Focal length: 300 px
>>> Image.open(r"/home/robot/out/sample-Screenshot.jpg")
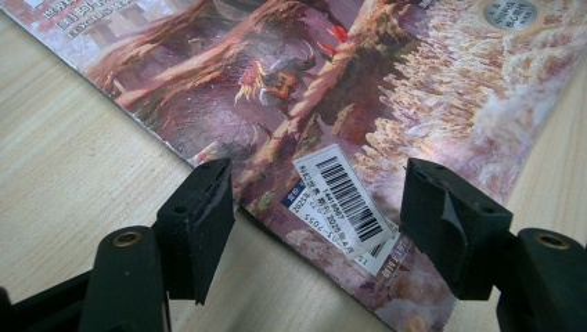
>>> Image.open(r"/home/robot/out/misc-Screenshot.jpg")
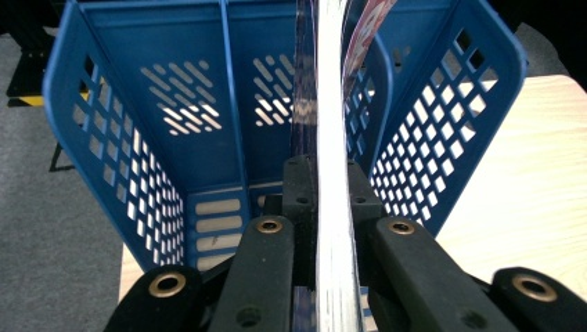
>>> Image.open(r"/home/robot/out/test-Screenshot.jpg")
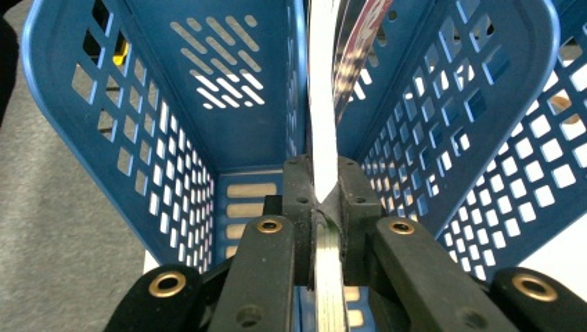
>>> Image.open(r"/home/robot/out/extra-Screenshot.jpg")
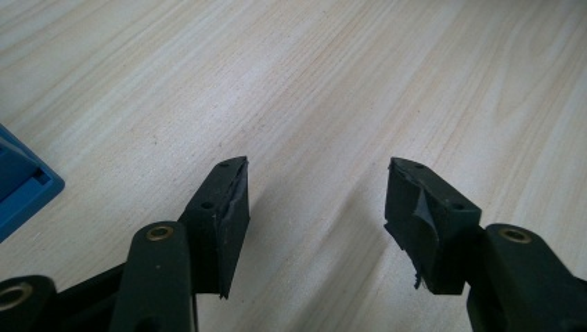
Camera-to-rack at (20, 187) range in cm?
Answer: 10.4 centimetres
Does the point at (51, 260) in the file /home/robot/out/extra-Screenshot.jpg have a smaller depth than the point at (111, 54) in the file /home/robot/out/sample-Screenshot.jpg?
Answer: yep
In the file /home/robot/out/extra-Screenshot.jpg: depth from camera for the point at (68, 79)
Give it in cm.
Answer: 12.9 centimetres
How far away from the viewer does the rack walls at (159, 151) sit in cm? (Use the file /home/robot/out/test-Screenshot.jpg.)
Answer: 19.1 centimetres
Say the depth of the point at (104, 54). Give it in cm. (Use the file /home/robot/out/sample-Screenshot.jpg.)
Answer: 13.2 centimetres
